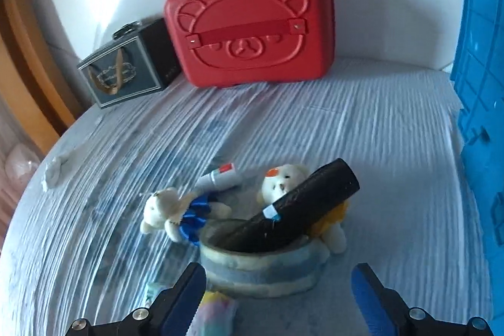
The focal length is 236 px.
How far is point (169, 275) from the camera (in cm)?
23.1
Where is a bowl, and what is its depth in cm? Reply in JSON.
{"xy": [260, 270], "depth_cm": 17.4}
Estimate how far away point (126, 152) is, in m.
0.370
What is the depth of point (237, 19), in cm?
29.0
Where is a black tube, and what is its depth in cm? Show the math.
Location: (305, 205)
Edge pixels: (276, 200), (300, 237)
Size in pixels = sqrt((300 - 276)^2 + (237 - 200)^2) = 44 px
Real size ≈ 3.8 cm
Depth = focal length * real size / size in pixels = 236 * 3.8 / 44 = 20.4 cm
